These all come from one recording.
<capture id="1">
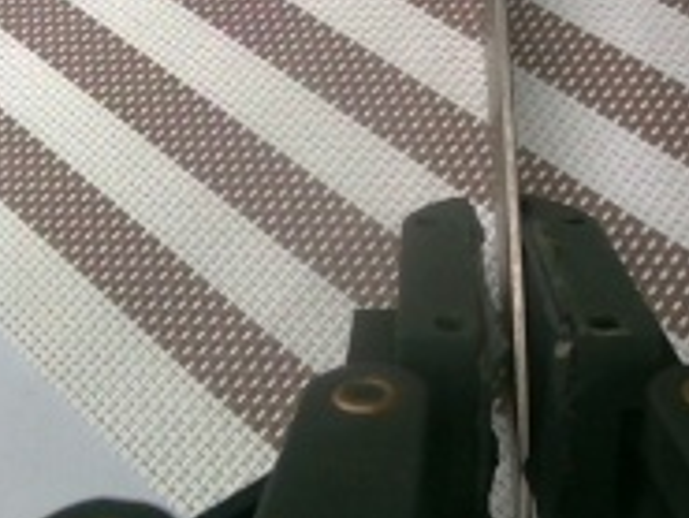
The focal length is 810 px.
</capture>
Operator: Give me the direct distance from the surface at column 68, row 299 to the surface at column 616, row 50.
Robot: 3.7 inches
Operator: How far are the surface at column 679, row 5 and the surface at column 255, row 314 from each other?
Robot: 3.2 inches
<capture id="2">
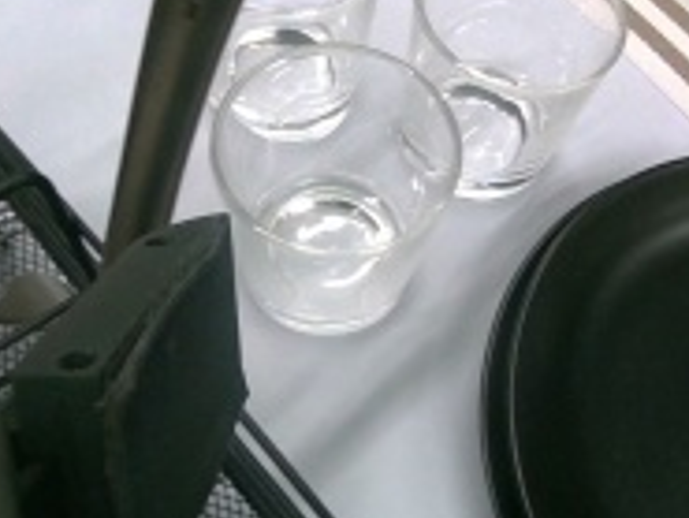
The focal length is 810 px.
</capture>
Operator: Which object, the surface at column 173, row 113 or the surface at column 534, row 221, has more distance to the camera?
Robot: The surface at column 534, row 221
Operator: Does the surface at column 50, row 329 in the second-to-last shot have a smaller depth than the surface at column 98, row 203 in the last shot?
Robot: Yep
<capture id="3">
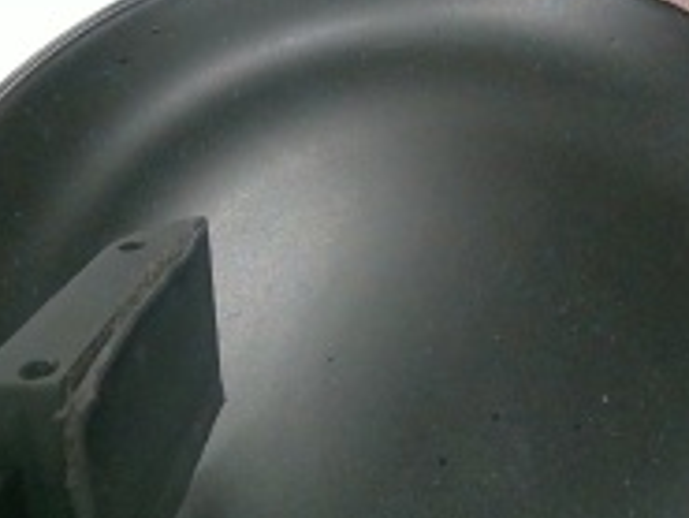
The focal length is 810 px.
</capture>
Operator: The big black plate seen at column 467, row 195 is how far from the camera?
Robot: 6.8 inches
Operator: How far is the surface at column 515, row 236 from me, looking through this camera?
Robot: 6.6 inches
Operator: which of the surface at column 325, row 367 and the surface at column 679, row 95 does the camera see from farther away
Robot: The surface at column 679, row 95
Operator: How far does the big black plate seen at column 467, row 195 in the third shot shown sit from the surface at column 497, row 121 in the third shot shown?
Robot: 0.8 inches
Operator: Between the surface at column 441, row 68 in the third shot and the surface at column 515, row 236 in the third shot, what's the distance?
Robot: 1.7 inches
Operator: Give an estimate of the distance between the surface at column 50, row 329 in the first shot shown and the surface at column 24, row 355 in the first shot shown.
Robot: 0.2 inches
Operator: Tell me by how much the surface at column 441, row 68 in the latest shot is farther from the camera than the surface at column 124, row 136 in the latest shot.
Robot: 1.0 inches
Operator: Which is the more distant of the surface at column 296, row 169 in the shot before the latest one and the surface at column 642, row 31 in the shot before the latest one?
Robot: The surface at column 642, row 31 in the shot before the latest one
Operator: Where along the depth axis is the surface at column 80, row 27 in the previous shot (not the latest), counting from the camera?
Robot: 13.8 inches
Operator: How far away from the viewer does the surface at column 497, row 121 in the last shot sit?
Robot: 7.1 inches
